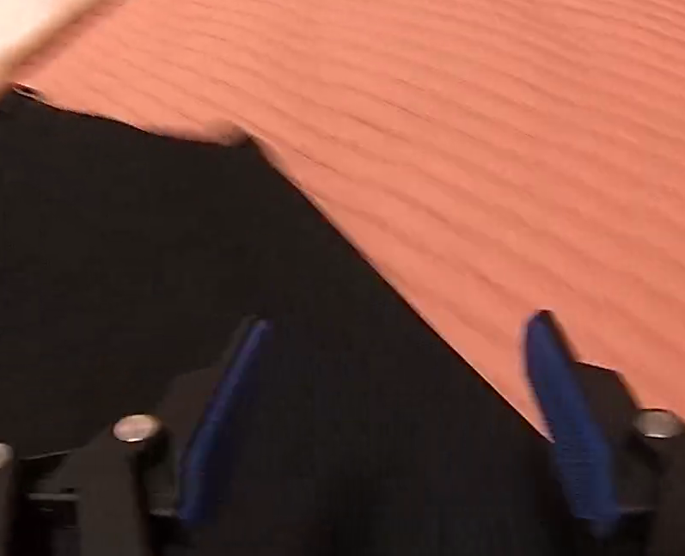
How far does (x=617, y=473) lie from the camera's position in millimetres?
71

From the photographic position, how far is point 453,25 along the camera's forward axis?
376 millimetres

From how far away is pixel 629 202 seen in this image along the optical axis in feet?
0.869

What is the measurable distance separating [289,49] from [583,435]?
1.353 feet

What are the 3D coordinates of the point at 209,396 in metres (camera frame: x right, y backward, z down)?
(-0.025, -0.098, 0.023)

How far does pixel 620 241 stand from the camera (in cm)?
25.7

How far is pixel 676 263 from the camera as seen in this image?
0.790ft

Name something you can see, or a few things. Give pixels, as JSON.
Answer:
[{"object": "pants", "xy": [140, 296]}]

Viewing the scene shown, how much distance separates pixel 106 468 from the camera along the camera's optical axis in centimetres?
7.6

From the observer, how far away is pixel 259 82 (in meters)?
0.407

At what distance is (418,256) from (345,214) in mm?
57

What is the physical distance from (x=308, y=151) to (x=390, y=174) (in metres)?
0.065

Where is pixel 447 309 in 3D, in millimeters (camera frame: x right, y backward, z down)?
(54, -272, 17)

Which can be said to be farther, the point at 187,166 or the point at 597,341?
the point at 187,166

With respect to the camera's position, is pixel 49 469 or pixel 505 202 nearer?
pixel 49 469

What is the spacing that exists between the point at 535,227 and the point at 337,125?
0.157m

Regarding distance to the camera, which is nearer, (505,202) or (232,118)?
(505,202)

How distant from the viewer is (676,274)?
0.780 ft
